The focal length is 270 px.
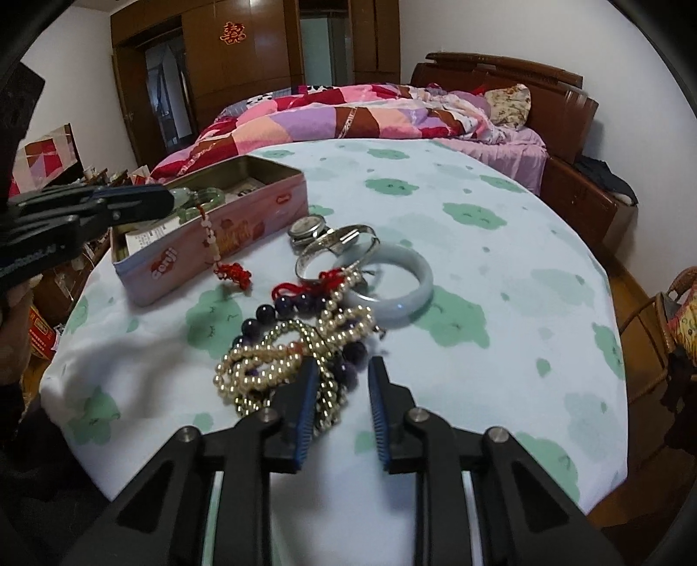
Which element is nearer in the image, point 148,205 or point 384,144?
point 148,205

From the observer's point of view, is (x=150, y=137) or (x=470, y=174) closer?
(x=470, y=174)

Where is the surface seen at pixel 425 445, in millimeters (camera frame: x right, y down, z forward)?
(23, 40, 62)

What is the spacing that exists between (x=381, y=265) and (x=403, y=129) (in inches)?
40.32

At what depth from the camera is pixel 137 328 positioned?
16.7cm

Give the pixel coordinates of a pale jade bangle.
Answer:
(394, 283)

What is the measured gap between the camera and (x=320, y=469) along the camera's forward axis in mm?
104

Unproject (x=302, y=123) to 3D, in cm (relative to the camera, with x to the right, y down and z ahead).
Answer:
(-14.4, -65.3, 84.8)

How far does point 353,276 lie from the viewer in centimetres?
17.2

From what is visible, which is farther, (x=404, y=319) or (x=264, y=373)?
(x=404, y=319)

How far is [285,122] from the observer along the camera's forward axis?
84.0 centimetres

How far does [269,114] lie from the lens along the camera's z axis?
91.2cm

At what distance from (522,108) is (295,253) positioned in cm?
180.2

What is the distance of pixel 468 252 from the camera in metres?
0.212

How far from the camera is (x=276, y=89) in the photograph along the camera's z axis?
7.971ft

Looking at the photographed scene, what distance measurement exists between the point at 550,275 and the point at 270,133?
0.975 m

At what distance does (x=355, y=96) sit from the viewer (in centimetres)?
106.3

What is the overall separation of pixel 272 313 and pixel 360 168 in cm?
27.2

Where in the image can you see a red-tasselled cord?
[235, 274]
